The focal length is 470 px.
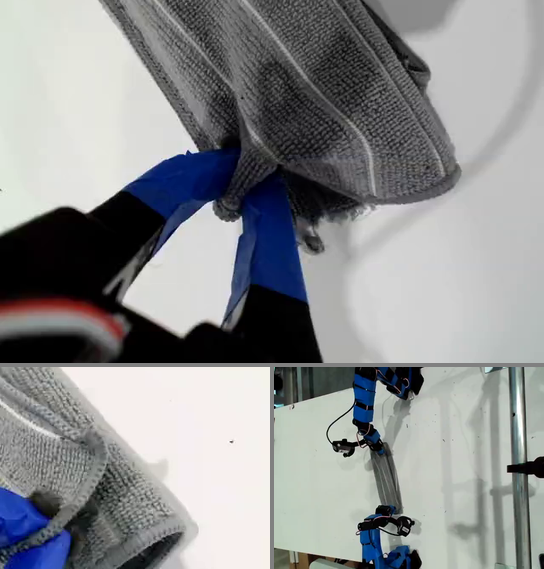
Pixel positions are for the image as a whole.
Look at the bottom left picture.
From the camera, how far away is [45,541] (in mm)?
129

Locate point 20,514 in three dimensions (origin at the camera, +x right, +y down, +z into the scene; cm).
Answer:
(-2.9, 1.2, 11.7)

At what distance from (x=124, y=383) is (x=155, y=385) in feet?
0.04

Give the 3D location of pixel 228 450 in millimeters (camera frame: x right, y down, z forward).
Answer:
(30, -5, 154)

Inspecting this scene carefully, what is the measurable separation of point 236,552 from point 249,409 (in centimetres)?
4.8

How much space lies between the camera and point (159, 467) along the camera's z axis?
16.5 cm

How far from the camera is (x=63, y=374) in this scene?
0.552 ft

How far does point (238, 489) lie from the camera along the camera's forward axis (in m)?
0.15

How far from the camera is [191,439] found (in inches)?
6.21

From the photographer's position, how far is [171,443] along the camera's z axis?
161 millimetres

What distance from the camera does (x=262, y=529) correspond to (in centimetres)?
15.4

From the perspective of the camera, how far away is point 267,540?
15.4 centimetres

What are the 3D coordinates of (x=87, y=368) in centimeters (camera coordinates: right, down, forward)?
(-1.7, -3.6, 16.8)

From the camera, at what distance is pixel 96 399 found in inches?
6.68
